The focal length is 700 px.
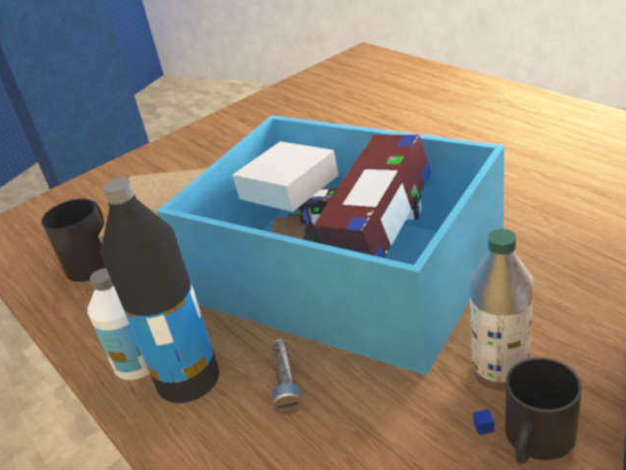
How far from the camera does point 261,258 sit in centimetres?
92.7

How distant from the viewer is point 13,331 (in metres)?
2.528

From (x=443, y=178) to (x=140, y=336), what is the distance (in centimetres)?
50.6

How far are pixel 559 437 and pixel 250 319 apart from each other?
46.1cm

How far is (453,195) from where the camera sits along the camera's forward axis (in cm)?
107.3

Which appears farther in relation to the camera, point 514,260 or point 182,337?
point 182,337

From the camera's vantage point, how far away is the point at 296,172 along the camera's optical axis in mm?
1017

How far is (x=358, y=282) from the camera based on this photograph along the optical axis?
33.68 inches

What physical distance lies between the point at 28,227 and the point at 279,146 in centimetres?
56.2

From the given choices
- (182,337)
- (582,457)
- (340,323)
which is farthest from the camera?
(340,323)

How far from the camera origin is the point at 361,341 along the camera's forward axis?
0.920m

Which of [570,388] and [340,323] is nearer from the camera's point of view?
[570,388]

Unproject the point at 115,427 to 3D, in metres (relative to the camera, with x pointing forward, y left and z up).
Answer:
(0.897, 0.255, -0.248)

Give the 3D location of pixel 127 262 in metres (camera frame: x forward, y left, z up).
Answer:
(0.781, 0.208, -0.031)

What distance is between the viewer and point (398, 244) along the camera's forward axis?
1.118m

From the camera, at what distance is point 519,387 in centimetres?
80.0

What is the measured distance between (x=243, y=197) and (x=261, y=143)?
13.4cm
